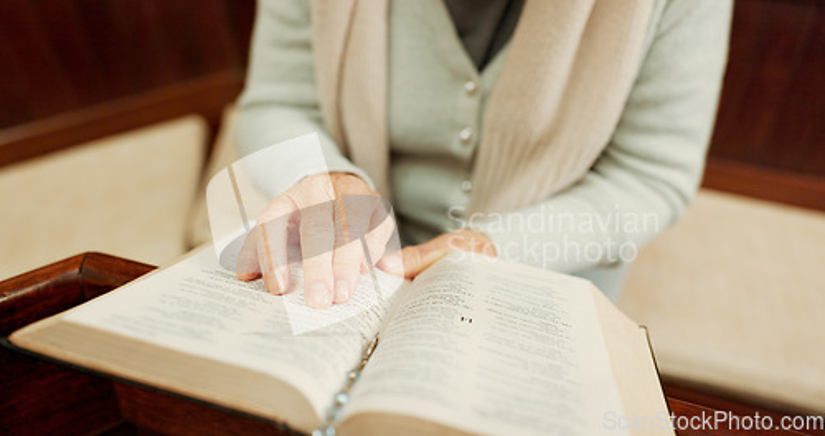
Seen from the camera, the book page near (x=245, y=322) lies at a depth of 29.7 centimetres.
